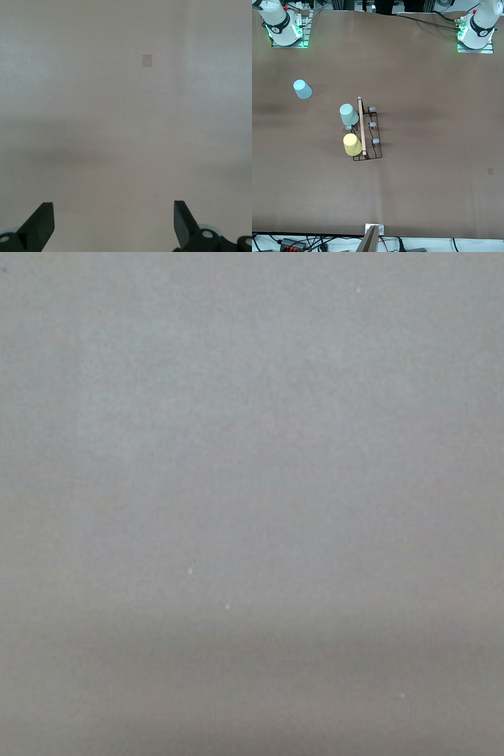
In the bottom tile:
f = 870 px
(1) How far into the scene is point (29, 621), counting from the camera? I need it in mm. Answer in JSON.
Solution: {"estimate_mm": 541}
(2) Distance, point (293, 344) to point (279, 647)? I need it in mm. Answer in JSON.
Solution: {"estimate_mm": 186}
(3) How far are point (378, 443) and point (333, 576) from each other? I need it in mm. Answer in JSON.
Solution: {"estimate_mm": 86}
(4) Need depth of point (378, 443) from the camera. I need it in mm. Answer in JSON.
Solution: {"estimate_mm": 532}
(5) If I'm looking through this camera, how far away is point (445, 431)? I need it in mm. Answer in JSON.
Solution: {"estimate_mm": 531}
